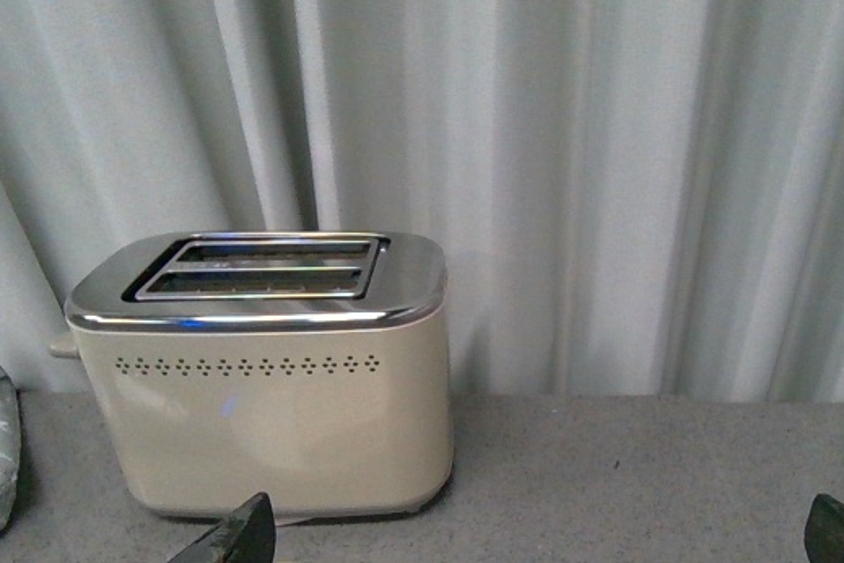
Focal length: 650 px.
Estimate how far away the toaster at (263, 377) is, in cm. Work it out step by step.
True size: about 23.6 cm
Opposite edges: (90, 377), (448, 377)
Size in pixels = 448 - 90 = 358 px
Depth = focal length * true size / size in pixels = 650 * 23.6 / 358 = 42.8 cm
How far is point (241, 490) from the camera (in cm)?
46.5
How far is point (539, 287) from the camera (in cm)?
62.2
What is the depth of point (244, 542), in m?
0.09
